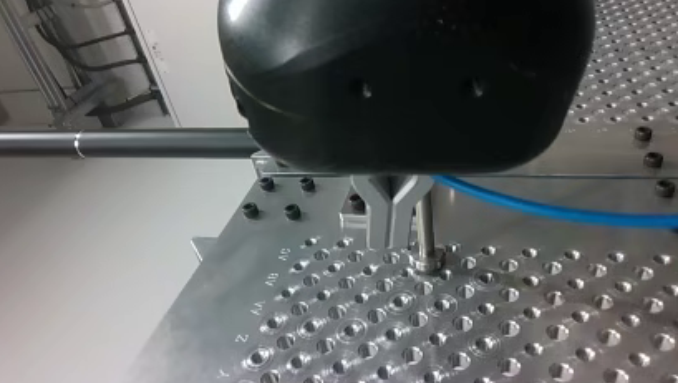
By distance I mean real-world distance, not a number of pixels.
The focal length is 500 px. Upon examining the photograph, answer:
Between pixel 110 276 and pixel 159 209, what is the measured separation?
293 millimetres

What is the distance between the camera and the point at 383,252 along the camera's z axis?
0.907ft

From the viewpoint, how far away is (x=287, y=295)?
26.2cm

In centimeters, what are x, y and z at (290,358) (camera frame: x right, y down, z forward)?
(-2.2, 7.7, 22.9)

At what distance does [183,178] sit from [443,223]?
1.64 meters

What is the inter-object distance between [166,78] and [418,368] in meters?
1.81

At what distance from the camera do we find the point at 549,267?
0.25 meters

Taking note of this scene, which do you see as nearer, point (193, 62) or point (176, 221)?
point (176, 221)

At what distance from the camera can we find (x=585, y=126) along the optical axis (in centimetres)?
34.6

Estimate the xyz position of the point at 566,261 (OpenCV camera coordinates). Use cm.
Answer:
(11.3, 3.5, 24.9)

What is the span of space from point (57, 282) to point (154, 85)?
37.57 inches

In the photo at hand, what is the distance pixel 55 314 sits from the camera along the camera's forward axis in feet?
4.52

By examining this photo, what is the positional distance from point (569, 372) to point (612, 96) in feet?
0.81

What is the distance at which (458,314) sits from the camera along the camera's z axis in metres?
0.23

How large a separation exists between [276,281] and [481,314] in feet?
0.36

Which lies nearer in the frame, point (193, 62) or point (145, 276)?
point (145, 276)

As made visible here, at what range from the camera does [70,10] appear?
1951mm

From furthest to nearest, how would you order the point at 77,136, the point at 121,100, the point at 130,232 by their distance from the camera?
the point at 121,100
the point at 130,232
the point at 77,136

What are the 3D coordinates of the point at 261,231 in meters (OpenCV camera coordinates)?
(-0.048, 0.025, 0.312)

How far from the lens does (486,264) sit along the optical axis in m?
0.26

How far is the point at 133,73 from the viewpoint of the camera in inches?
83.47

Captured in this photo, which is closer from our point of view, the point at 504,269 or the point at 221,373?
the point at 221,373

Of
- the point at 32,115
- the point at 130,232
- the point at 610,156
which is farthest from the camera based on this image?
the point at 32,115
